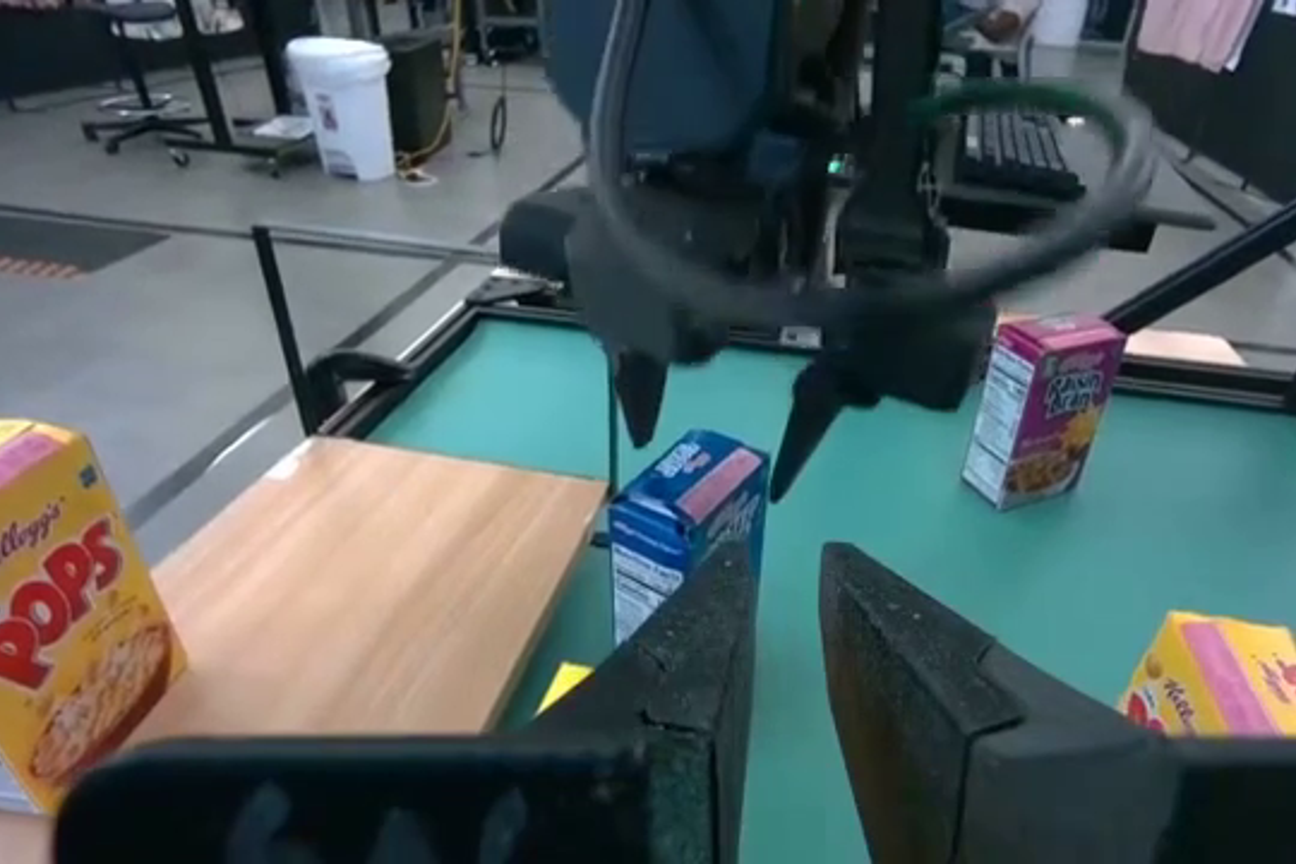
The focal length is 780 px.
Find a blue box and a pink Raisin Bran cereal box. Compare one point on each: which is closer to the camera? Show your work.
Blue box: pixel (692, 505), depth ~ 31.4 cm
Pink Raisin Bran cereal box: pixel (1054, 361), depth ~ 47.3 cm
Compare the depths: 31.4 < 47.3
Closer to the camera: blue box
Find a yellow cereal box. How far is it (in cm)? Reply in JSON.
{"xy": [1225, 680], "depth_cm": 25.4}
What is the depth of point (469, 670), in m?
0.339
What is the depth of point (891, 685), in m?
0.074
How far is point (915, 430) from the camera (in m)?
0.603
